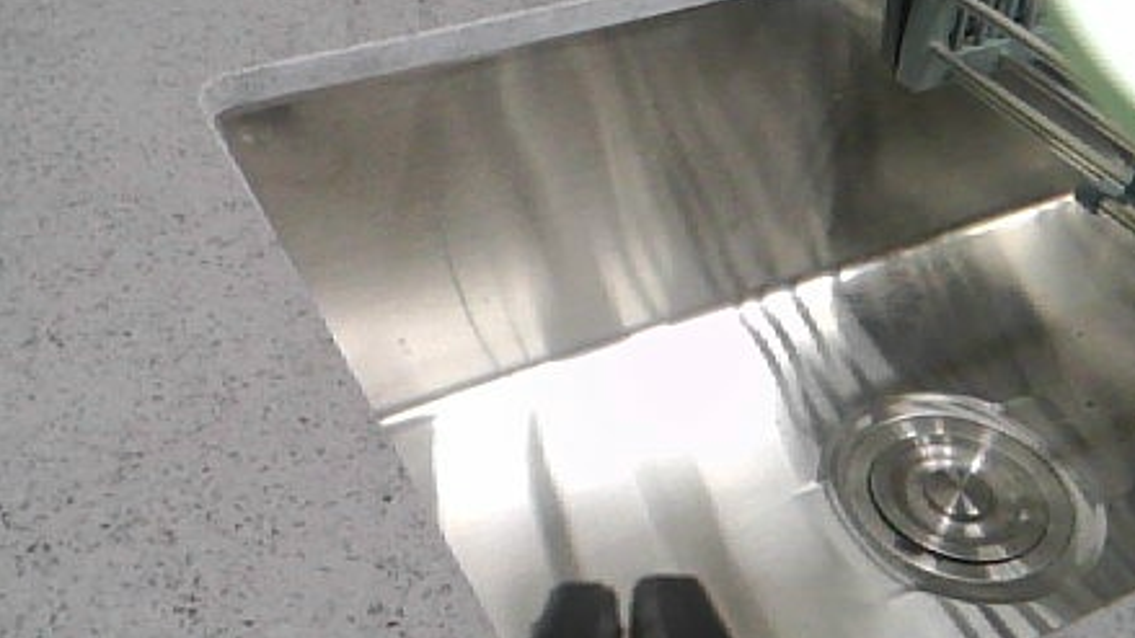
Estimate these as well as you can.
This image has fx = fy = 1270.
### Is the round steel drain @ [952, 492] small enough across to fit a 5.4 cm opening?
No

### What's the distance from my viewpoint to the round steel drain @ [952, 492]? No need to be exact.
25 in

